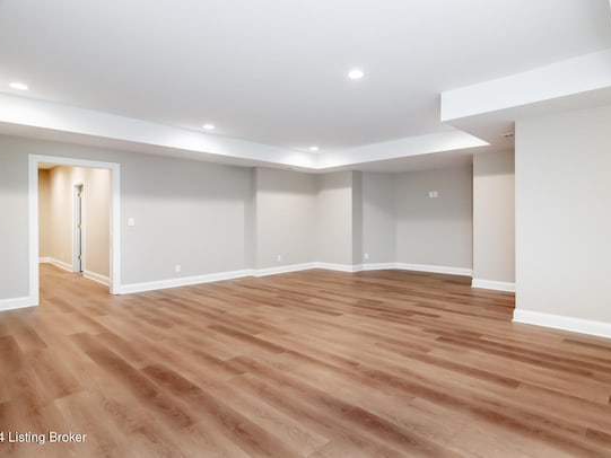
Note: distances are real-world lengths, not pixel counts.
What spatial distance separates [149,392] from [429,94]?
13.3 ft

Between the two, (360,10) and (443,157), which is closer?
(360,10)

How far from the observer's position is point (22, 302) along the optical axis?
5.14 m

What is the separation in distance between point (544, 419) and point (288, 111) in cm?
425

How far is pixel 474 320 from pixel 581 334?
104 centimetres

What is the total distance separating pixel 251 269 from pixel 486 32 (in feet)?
20.2

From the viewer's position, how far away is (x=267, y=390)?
253 cm

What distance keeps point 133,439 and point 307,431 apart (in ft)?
3.18

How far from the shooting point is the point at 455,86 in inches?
149

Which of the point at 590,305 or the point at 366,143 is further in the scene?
the point at 366,143

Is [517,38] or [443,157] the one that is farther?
[443,157]

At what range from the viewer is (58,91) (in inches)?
165

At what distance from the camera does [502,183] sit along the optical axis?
580 cm

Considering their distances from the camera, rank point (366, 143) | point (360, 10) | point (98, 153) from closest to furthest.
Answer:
point (360, 10) < point (98, 153) < point (366, 143)

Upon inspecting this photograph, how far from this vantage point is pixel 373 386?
255 centimetres

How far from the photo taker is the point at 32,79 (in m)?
3.83

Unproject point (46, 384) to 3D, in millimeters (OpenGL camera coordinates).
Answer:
(-1932, -1165, -2728)

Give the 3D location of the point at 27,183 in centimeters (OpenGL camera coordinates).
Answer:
(-391, 65, -515)

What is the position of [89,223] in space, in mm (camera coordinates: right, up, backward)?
(-4569, 108, -7684)

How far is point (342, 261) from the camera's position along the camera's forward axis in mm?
8281

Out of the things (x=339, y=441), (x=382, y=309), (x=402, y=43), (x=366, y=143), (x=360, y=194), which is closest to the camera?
(x=339, y=441)

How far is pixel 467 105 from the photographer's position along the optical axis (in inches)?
150

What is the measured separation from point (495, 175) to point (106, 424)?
20.4 ft
